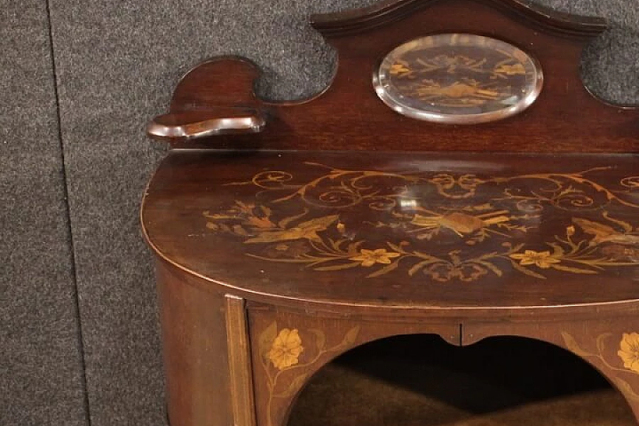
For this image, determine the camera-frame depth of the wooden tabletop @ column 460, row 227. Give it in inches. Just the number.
98.7

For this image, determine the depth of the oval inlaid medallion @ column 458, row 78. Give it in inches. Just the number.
107.5

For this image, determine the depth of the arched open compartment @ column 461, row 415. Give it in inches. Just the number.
104.7

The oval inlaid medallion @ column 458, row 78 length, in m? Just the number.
0.226

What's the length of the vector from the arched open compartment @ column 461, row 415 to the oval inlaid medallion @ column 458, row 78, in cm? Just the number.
45.5

